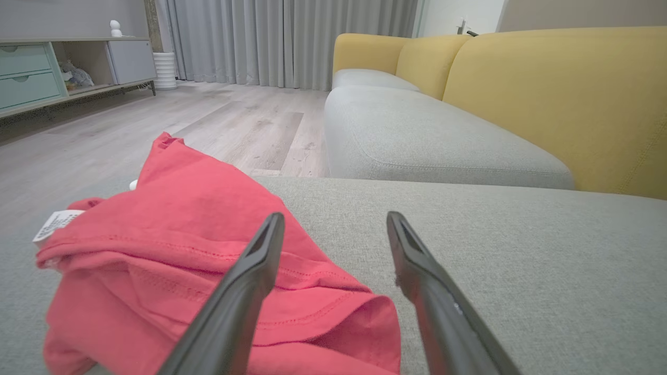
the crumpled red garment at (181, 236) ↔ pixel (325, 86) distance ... 360.7 cm
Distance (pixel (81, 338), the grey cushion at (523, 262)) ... 31.3 cm
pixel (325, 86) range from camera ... 348.8 cm
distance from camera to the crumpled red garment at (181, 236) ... 15.2 cm
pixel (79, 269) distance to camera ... 12.5 cm
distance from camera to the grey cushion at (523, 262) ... 22.4 cm
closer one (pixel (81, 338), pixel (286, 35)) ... pixel (81, 338)
